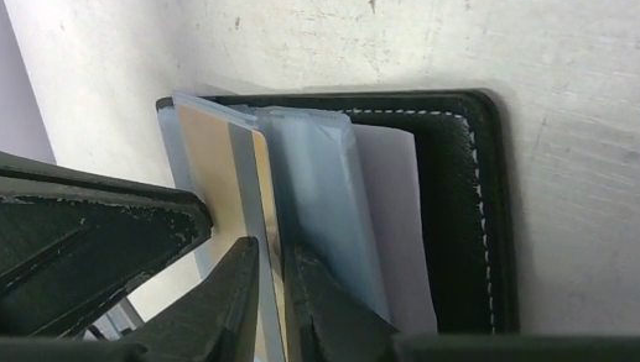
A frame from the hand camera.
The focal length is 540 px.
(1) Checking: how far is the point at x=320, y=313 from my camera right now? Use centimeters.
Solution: 9.0 centimeters.
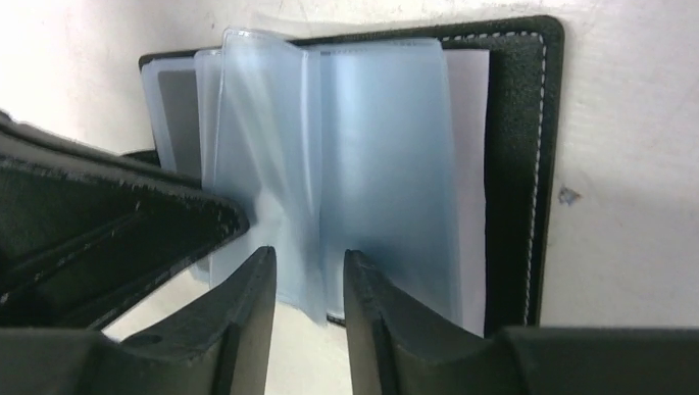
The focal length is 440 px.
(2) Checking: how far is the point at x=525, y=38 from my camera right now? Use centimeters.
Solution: 10.4 centimeters.
